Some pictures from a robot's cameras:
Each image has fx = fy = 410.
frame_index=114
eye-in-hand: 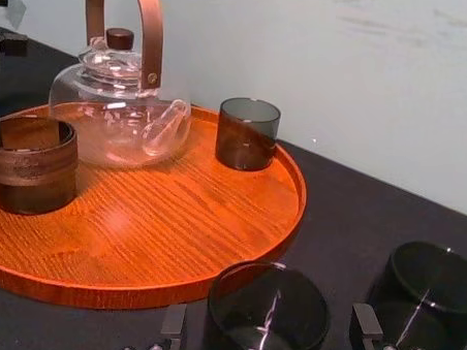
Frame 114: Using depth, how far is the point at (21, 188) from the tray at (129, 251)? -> The point at (21, 188) and the tray at (129, 251) sit about 95 mm from each other.
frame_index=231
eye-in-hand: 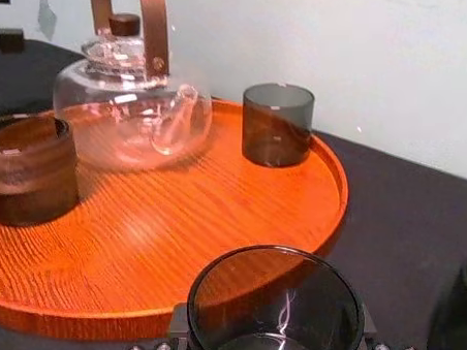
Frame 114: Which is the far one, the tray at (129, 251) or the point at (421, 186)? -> When the tray at (129, 251) and the point at (421, 186) are compared by camera distance, the farther is the point at (421, 186).
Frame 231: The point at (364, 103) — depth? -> The point at (364, 103) is at a depth of 429 mm.
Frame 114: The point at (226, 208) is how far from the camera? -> The point at (226, 208) appears at a camera distance of 378 mm.
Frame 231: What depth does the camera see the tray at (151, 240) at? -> Looking through the camera, the tray at (151, 240) is about 284 mm away.
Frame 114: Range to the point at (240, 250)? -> The range from the camera to the point at (240, 250) is 329 mm.
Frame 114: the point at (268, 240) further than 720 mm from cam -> no
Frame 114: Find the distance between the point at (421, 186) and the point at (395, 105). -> The actual distance between the point at (421, 186) and the point at (395, 105) is close to 97 mm.
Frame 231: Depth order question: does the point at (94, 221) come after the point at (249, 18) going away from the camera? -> no
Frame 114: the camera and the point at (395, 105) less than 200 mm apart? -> no
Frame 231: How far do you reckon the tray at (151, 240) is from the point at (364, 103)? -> The real-world distance between the tray at (151, 240) and the point at (364, 103) is approximately 273 mm.
